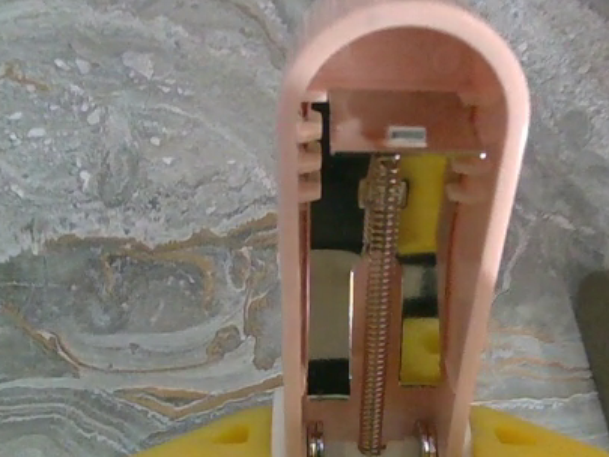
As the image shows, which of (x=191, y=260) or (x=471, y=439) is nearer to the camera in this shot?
(x=471, y=439)

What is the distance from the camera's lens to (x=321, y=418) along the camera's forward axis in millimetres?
79

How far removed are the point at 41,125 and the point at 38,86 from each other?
13mm

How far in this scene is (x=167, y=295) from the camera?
15.8 cm

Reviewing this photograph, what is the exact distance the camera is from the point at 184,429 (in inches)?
5.80

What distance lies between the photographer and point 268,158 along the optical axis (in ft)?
0.565

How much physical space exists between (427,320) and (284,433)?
0.024 metres

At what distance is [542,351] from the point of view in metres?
0.160

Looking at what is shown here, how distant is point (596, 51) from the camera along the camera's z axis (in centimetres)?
19.5

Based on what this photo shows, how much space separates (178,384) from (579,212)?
12.6 cm

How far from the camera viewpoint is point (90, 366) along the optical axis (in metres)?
0.151

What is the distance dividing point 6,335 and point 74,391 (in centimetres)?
2.2

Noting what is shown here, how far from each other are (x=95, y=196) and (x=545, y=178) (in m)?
0.132

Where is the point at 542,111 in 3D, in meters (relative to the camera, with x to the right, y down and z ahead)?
(0.077, -0.038, 0.185)

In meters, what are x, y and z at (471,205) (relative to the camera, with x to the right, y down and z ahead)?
(0.018, -0.002, 0.061)

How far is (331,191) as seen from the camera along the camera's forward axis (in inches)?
2.61

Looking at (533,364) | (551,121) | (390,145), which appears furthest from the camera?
(551,121)

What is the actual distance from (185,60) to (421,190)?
0.132m

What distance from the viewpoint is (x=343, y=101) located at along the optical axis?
62mm

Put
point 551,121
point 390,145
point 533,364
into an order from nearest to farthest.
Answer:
point 390,145 < point 533,364 < point 551,121

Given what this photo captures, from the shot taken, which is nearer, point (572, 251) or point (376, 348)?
point (376, 348)

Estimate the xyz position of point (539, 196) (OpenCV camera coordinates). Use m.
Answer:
(0.072, -0.010, 0.176)

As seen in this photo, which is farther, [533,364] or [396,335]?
[533,364]
